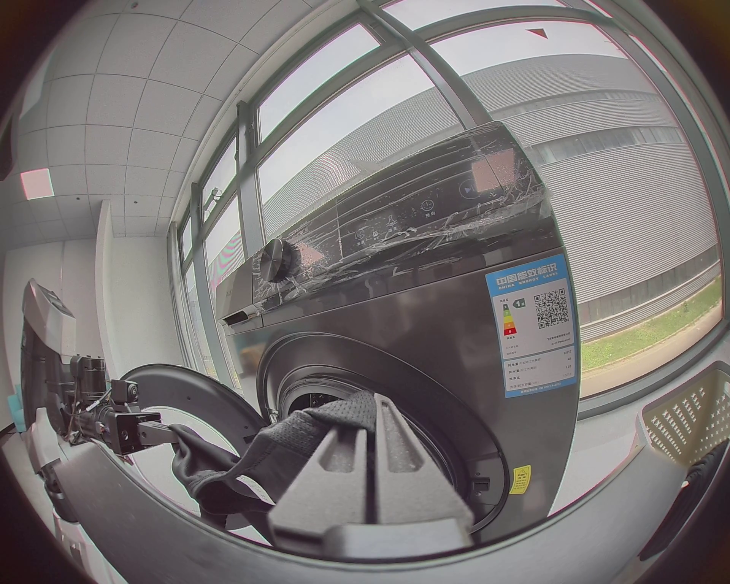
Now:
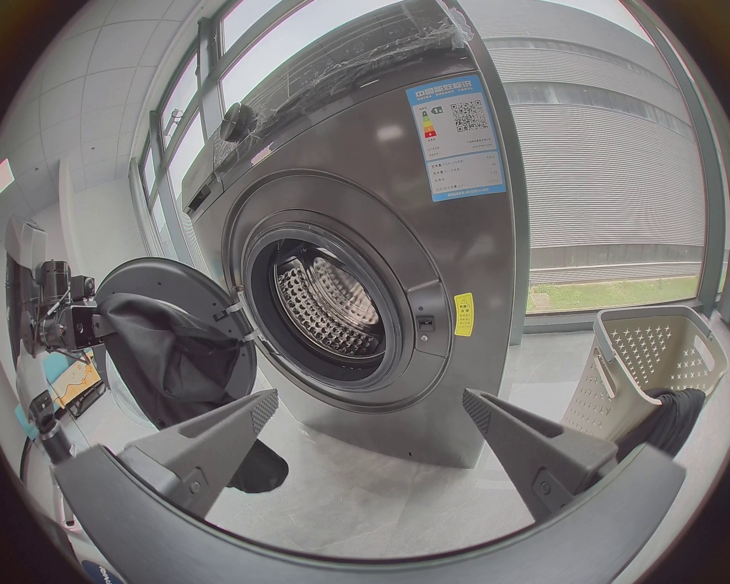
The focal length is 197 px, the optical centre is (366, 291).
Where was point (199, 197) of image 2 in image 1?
[235, 317]
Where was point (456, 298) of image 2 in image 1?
[515, 469]
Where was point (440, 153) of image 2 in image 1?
[518, 352]
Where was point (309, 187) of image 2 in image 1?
[364, 358]
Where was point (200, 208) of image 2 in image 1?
[236, 326]
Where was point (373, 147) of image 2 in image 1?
[445, 341]
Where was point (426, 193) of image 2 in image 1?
[499, 390]
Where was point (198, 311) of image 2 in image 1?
[228, 431]
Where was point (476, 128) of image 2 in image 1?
[558, 322]
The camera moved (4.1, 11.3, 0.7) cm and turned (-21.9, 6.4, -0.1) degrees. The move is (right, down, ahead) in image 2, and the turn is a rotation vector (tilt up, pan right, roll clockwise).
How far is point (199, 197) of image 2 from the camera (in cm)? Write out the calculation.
Match in image 1: (235, 317)
Lens distortion: too large to triangulate
Depth by eye ≈ 29.8 cm
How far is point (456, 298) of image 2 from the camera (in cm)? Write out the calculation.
Match in image 1: (515, 469)
Lens distortion: too large to triangulate
Depth by eye ≈ 19.7 cm
